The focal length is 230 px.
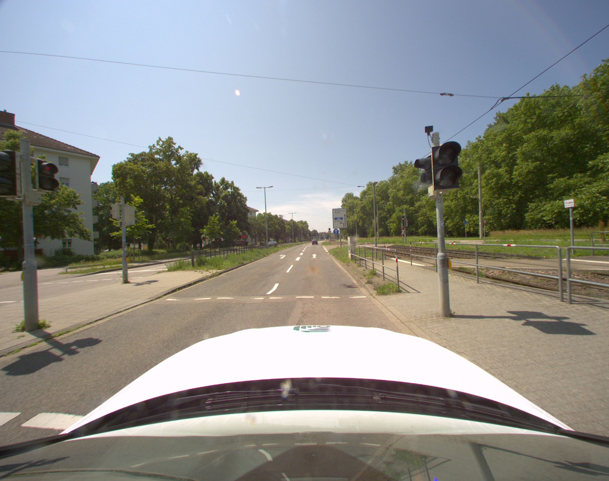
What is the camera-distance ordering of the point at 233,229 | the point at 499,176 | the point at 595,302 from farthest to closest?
the point at 233,229
the point at 499,176
the point at 595,302

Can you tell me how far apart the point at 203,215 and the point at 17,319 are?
40.7 meters

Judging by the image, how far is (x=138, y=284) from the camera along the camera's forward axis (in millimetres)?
7931

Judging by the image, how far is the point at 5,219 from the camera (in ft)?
59.0

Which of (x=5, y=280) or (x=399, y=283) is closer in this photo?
(x=399, y=283)

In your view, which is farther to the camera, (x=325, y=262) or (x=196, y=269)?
(x=325, y=262)

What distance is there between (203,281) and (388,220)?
7362cm

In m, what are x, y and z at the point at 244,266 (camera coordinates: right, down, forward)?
(-3.82, 1.59, 13.52)

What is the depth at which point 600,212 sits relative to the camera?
2527 centimetres

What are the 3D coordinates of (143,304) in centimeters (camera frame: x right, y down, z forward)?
(-413, 161, 571)

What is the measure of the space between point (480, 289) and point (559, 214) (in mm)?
36392

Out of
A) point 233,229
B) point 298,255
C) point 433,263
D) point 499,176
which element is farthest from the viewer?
point 233,229

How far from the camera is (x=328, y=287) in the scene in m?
7.36

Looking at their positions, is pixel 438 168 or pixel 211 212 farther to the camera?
pixel 211 212

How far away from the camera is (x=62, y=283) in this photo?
35.1 ft

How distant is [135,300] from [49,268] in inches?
782

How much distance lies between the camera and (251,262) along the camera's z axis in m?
15.8

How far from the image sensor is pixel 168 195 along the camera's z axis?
36.0m

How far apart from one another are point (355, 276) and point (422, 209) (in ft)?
229

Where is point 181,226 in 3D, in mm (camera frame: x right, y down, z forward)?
(-16084, -1648, 28917)

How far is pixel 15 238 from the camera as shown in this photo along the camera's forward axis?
19110 millimetres

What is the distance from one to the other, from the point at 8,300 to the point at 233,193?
51.7 meters

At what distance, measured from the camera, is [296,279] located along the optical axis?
872 centimetres
